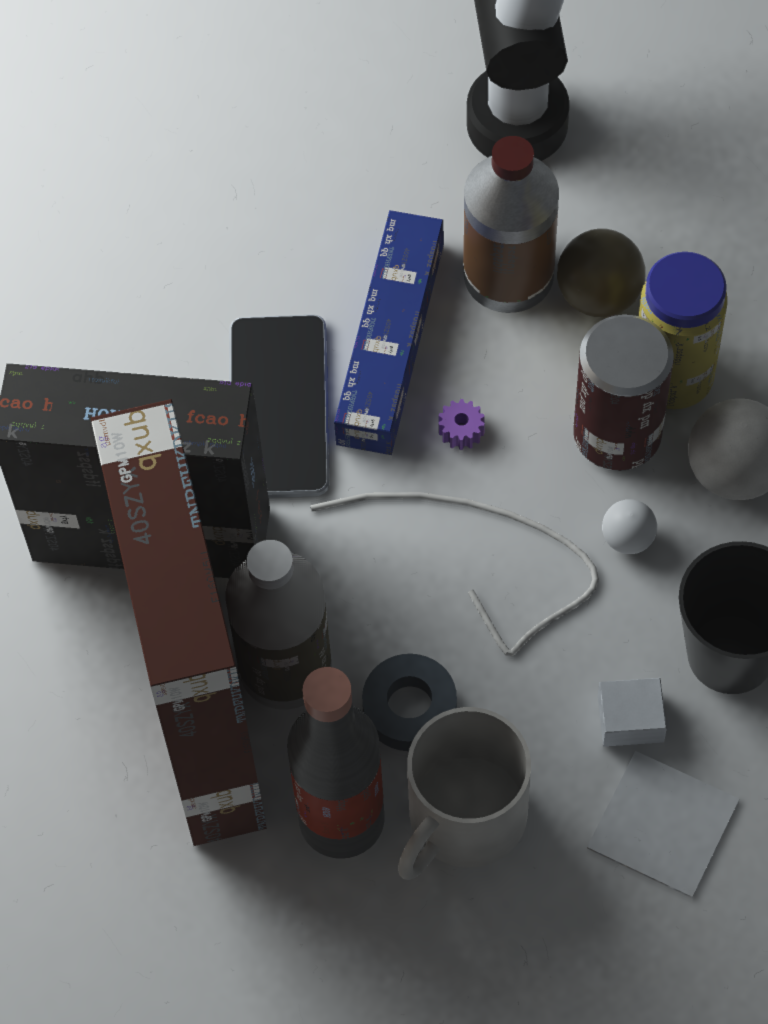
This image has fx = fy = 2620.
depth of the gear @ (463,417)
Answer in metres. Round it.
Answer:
About 2.0 meters from the camera.
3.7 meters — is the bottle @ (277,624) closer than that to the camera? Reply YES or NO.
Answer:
YES
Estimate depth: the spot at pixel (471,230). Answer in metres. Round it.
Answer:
Roughly 1.9 meters.
